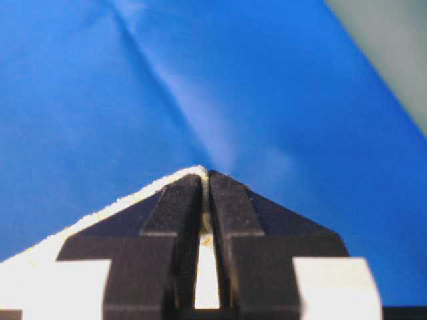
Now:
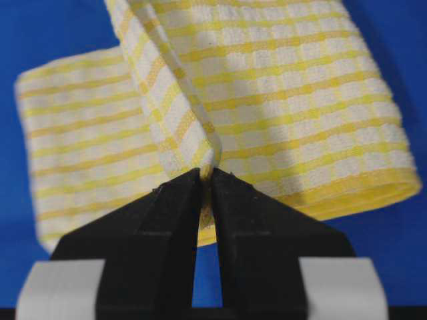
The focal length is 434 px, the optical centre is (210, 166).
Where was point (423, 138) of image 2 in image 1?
out of view
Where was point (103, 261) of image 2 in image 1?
on the gripper
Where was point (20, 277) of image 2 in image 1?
out of view
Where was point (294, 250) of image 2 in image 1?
on the gripper
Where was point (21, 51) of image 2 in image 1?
out of view
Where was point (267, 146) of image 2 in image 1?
out of view
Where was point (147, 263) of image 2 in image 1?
on the gripper
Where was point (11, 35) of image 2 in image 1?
out of view
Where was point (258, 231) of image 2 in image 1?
on the gripper
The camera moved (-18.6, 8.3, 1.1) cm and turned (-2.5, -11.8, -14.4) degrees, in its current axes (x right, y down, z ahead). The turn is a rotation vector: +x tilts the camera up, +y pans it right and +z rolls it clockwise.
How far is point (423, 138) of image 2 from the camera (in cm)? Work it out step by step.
In image 1: out of view, so can't triangulate
Depth ≈ 24.4 cm
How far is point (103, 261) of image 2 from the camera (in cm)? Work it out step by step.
In image 1: it moves with the camera, so can't triangulate
Depth ≈ 7.6 cm
